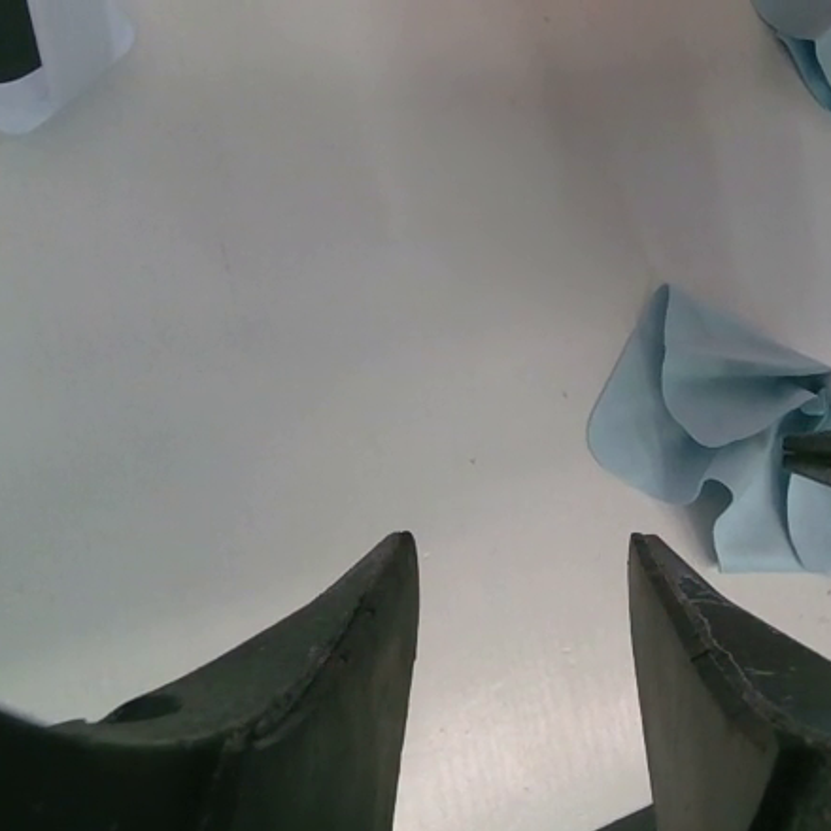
How far is the light-blue cloth @ <712, 391> beyond where the jaws currently end, along the gripper axis? 11.3 cm
The light-blue cloth @ <712, 391>, left or right of the fingertips, and how much? Right by 6.4 cm
